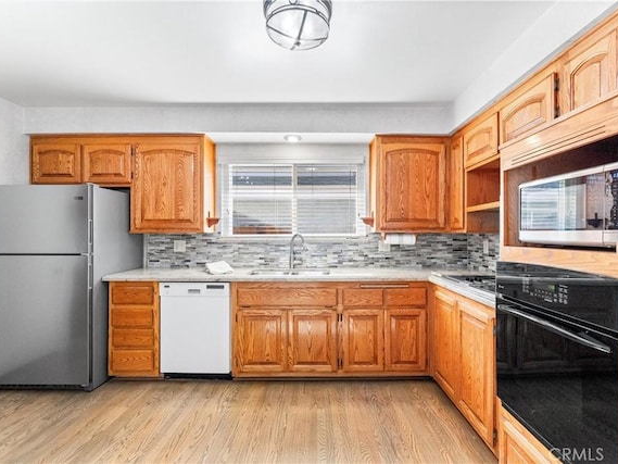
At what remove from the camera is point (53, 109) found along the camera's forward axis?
11.4 ft

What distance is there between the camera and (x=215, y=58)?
248 cm

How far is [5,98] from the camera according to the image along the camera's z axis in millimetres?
3284

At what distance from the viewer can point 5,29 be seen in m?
2.18

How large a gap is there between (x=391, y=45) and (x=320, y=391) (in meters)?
2.46

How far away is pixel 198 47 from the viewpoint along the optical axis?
2341 millimetres

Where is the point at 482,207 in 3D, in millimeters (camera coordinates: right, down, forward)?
(1270, -183, 2816)

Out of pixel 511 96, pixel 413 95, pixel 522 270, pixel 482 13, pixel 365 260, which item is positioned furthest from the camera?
pixel 365 260

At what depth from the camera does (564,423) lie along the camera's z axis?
1.24 metres

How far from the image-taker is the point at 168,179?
3.47m

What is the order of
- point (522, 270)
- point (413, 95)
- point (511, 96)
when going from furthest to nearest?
1. point (413, 95)
2. point (511, 96)
3. point (522, 270)

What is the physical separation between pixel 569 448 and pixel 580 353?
0.31m

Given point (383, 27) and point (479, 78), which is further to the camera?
point (479, 78)

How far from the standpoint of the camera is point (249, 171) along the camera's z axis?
3.88 meters

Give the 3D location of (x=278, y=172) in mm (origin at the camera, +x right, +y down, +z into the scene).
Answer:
(-300, -594, 3879)

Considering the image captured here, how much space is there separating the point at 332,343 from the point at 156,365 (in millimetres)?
1441

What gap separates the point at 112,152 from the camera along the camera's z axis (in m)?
3.51

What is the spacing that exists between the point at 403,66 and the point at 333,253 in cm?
184

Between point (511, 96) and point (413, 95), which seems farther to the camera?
point (413, 95)

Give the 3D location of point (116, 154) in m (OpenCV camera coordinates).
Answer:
(-1.71, -0.69, 3.51)

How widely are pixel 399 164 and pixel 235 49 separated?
5.63 ft

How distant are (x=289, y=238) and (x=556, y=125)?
2.79 metres

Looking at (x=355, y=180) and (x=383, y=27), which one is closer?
(x=383, y=27)
